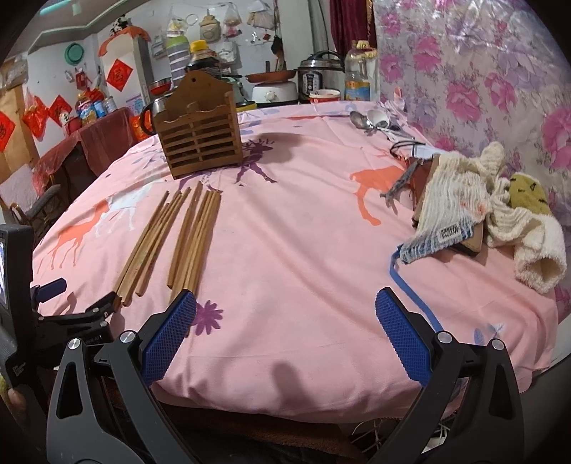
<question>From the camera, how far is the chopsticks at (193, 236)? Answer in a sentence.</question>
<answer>The image puts the chopsticks at (193, 236) at a depth of 24.4cm.</answer>
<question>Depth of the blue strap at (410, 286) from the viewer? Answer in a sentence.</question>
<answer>The blue strap at (410, 286) appears at a camera distance of 16.0cm.</answer>
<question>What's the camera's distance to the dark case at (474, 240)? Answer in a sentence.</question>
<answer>The range from the camera to the dark case at (474, 240) is 15.5cm.</answer>
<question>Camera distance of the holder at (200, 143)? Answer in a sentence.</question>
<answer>The camera depth at the holder at (200, 143) is 35.3cm.</answer>
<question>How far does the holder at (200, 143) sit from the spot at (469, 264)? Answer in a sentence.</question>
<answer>The segment joining the spot at (469, 264) and the holder at (200, 143) has a length of 43.0cm.</answer>
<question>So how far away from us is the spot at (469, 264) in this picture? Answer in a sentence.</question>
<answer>The camera depth at the spot at (469, 264) is 15.7cm.</answer>
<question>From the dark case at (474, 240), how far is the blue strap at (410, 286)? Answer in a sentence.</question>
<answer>In the real scene, the dark case at (474, 240) and the blue strap at (410, 286) are separated by 8.6cm, point to point.</answer>
